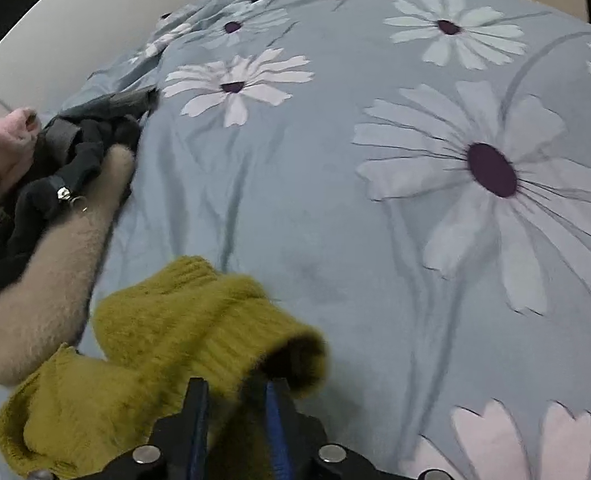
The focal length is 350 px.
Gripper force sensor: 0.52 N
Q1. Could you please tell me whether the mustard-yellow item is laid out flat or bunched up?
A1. The mustard-yellow item is bunched up in loose folds.

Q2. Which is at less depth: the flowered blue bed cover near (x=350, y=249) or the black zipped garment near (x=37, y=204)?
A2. the flowered blue bed cover

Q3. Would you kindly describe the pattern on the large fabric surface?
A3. It has large white daisy-like flowers with dark purple centres.

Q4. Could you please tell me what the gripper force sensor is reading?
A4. The gripper force sensor is reading 0.52 N.

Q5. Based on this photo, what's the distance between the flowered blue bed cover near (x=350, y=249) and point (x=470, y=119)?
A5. 15.8 cm

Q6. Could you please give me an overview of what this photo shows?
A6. The photo looks down at a grey-blue fabric printed with big white flowers. A crumpled mustard-yellow knitted item lies toward the lower left, with dark, beige and pink fabric items along the left edge. Dark parts of the gripper are visible at the bottom.

